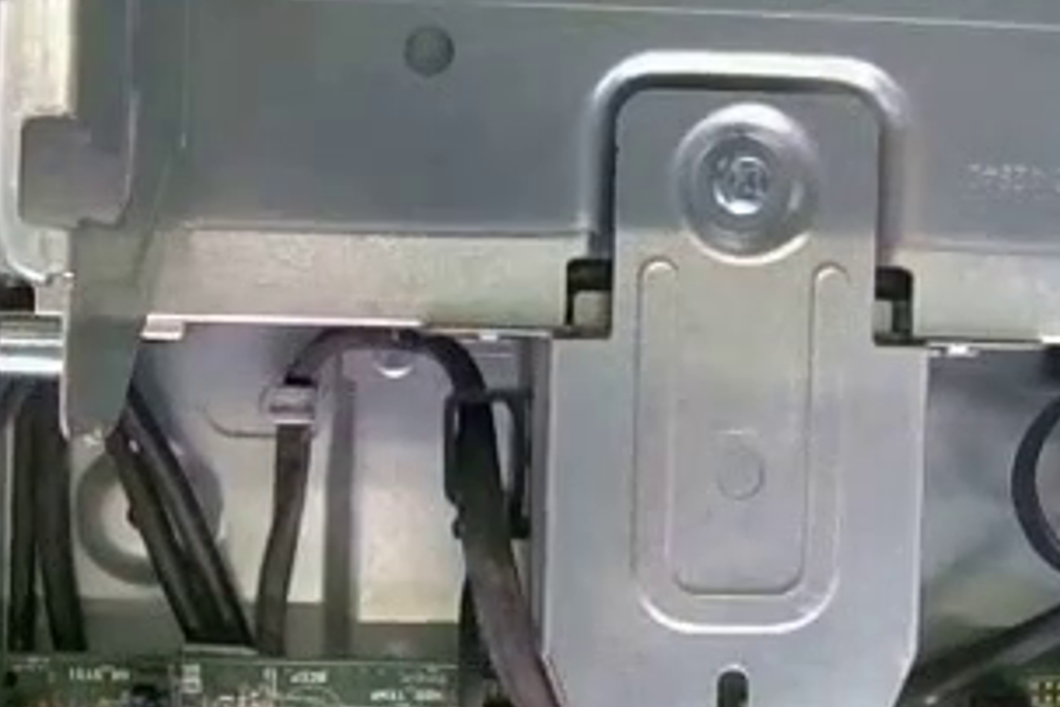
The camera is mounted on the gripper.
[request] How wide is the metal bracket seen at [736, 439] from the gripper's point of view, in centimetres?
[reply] 4.9 centimeters.
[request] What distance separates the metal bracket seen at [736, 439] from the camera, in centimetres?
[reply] 17.7 centimeters.
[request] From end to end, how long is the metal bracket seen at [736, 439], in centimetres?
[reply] 7.3 centimeters.
